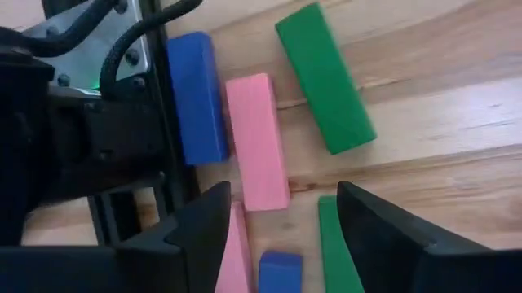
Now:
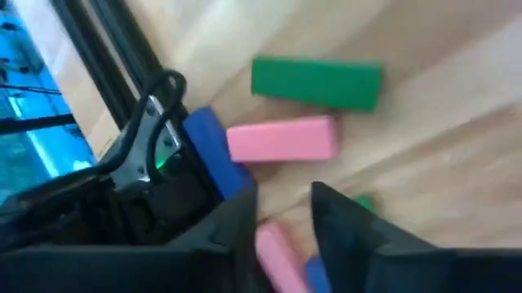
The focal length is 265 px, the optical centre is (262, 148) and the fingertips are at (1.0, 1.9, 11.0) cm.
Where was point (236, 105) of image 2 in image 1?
[242, 50]
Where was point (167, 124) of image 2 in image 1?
[143, 36]
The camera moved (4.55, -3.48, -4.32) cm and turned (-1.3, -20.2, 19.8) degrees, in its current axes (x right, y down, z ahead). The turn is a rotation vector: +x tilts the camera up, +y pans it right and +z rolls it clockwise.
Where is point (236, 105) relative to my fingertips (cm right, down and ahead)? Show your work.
Same point in image 1: (242, 50)
Lens distortion: small
Corrected for the turn = (242, 50) rotated by (1.3, 20.2, -19.8) degrees = (301, 38)
Disparity in y = 38 − 105 = -67 px
Pixels from centre = 38 − 148 = -110 px
Depth = (focal length × move down − pixels from centre × move ahead) ÷ disparity = (265 × (-3.48) − (-110) × (-4.32)) ÷ (-67) = (-922.2 − 475.2) ÷ (-67) = -1397.4 ÷ (-67) = 20.9 cm
Right of the camera = (x − centre x) × depth ÷ focal length = (236 − 262) × 20.9 ÷ 265 = -2.1 cm
Down from the camera = (y − centre y) × depth ÷ focal length = (105 − 148) × 20.9 ÷ 265 = -3.4 cm
From the fingertips = (right, down, depth) − fingertips = (-2.1, -3.4, 20.9) − (1.0, 1.9, 11.0) = (-3.1, -5.3, 9.9) cm
Would closing now pinch that exact spot? no
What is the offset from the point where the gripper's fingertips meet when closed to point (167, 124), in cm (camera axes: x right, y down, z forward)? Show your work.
Same point in image 1: (143, 36)
Lens distortion: small
Corrected for the turn = (143, 36) rotated by (1.3, 20.2, -19.8) degrees = (214, 69)
Disparity in y = 69 − 124 = -55 px
Pixels from centre = 69 − 148 = -79 px
Depth = (focal length × move down − pixels from centre × move ahead) ÷ disparity = (265 × (-3.48) − (-79) × (-4.32)) ÷ (-55) = (-922.2 − 341.28) ÷ (-55) = -1263.48 ÷ (-55) = 23.0 cm
Right of the camera ≈ -8.3 cm
Down from the camera ≈ -2.2 cm
From the fingertips = (right, down, depth) − fingertips = (-8.3, -2.2, 23.0) − (1.0, 1.9, 11.0) = (-9.3, -4.1, 12.0) cm
Would closing now pinch that exact spot? no
